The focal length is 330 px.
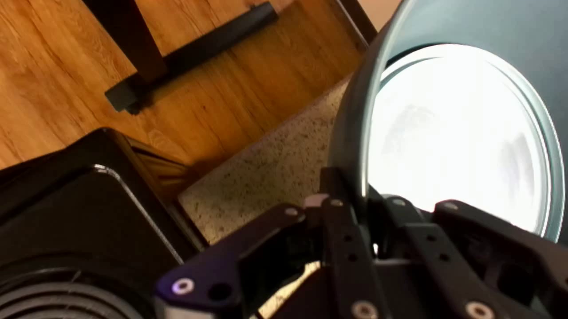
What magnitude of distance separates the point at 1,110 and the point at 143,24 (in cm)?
72.7

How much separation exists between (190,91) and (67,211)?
0.936m

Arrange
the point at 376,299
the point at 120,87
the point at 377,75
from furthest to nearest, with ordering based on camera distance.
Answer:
the point at 120,87 > the point at 377,75 > the point at 376,299

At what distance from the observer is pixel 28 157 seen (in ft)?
3.490

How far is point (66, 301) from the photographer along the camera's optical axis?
29.0cm

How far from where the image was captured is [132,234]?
31.3 cm

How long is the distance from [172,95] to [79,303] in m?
0.971

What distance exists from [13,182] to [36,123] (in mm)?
976

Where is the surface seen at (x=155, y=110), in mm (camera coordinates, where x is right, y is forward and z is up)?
(-461, 1152, 177)

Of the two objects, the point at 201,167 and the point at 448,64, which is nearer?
the point at 448,64

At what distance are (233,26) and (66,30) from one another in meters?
0.555

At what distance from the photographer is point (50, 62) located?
1.084 m

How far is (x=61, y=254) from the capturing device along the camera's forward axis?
0.300m

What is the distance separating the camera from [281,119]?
1258 millimetres

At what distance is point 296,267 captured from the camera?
0.406 feet

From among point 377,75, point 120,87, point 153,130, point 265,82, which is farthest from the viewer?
point 265,82

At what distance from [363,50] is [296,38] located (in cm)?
29.0

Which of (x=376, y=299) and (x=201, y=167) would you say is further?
(x=201, y=167)

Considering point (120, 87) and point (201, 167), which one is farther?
point (201, 167)

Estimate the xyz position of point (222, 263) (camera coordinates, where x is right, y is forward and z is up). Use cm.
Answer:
(-1.8, 9.3, -3.0)

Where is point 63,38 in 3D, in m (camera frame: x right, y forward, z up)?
(-0.747, 1.093, 0.410)

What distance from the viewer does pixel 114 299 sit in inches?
11.78

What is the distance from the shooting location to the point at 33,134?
1.067 metres
